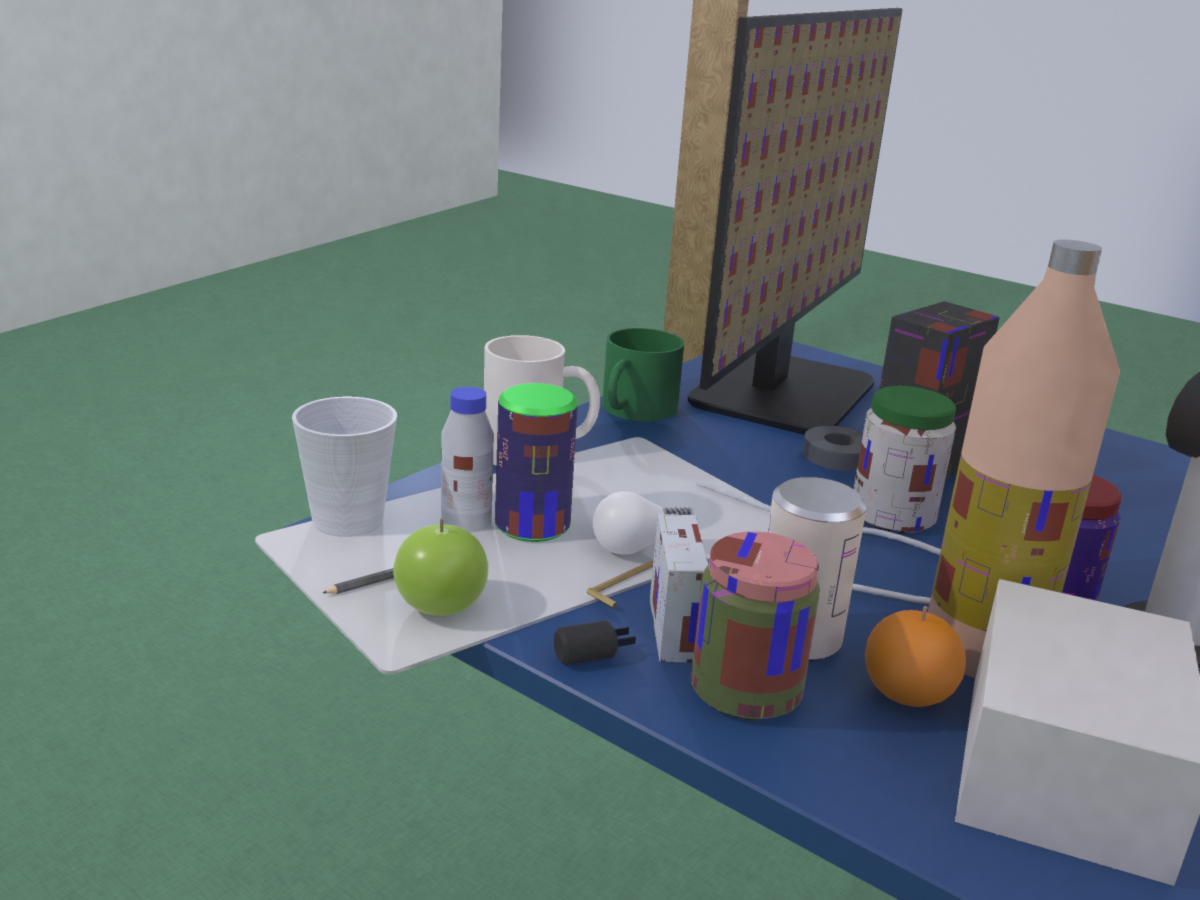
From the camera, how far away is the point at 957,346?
1063 mm

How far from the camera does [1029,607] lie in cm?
75.4

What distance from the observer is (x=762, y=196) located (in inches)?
42.86

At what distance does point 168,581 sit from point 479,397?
169.6cm

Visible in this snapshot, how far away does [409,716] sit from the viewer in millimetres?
2032

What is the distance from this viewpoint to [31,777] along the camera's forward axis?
1.829m

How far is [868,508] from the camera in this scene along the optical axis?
3.375 ft

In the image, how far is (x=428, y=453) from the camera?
3062mm

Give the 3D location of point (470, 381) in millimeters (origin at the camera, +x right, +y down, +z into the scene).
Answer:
(-408, -216, 3575)

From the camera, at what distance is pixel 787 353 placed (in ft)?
4.381

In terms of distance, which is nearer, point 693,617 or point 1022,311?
point 1022,311

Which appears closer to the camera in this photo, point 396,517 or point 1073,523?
point 1073,523

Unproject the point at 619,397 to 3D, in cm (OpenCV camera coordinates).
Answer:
(2.1, -5.7, 123.1)

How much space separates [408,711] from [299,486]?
3.164 feet

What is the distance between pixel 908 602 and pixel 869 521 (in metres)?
0.127

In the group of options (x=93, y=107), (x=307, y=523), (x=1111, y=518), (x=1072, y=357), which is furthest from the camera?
(x=93, y=107)

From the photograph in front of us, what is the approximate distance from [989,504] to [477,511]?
0.417 metres

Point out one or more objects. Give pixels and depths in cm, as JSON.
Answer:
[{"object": "charger", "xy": [589, 642], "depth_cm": 80.1}]
